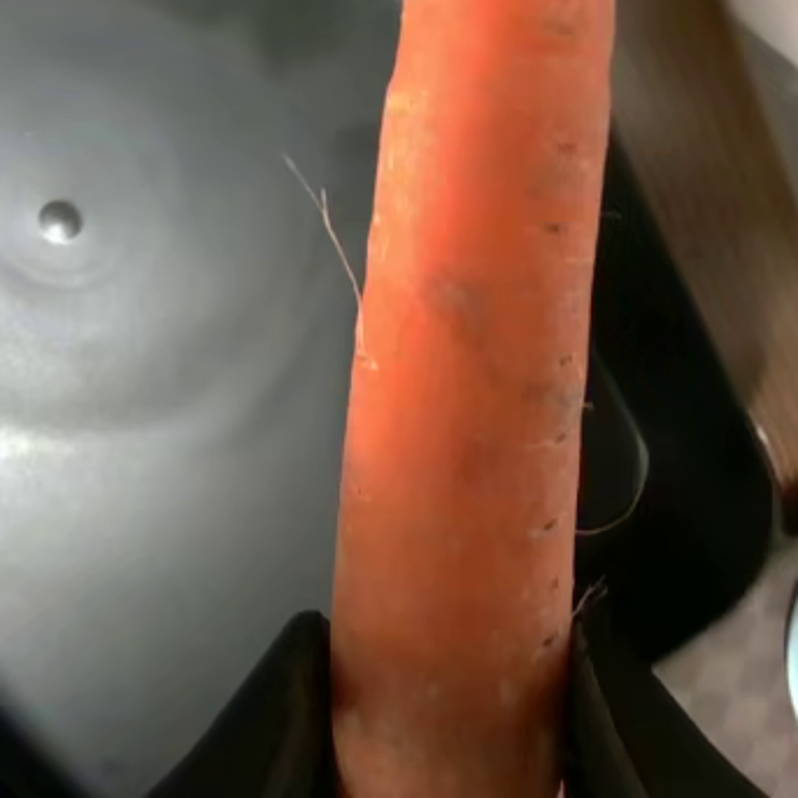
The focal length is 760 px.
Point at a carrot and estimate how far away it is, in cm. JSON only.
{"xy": [471, 359], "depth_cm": 7.4}
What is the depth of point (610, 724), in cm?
6.6
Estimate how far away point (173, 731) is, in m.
0.177
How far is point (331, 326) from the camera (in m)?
0.166
